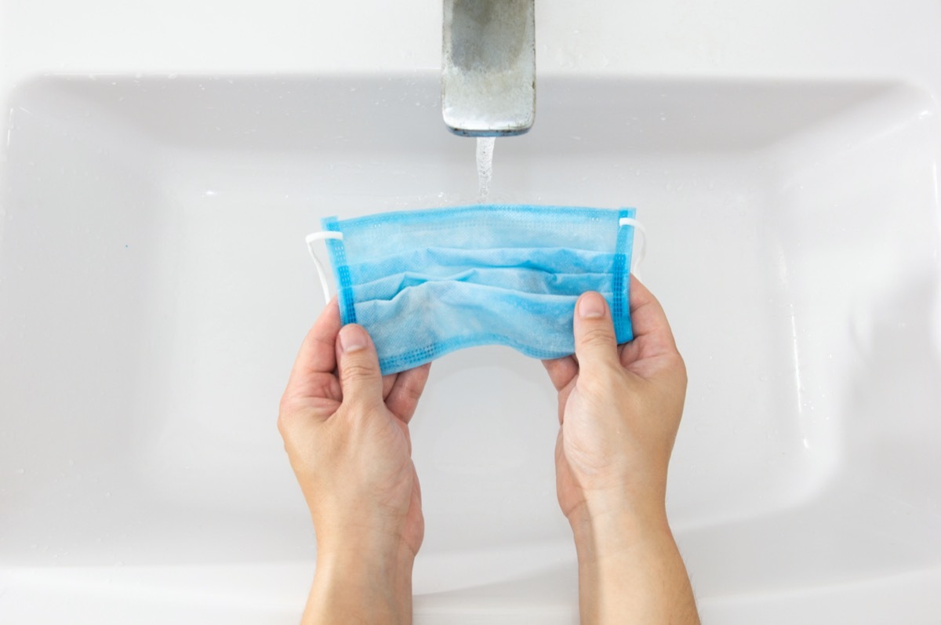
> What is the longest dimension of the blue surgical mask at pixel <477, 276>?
About 170 millimeters
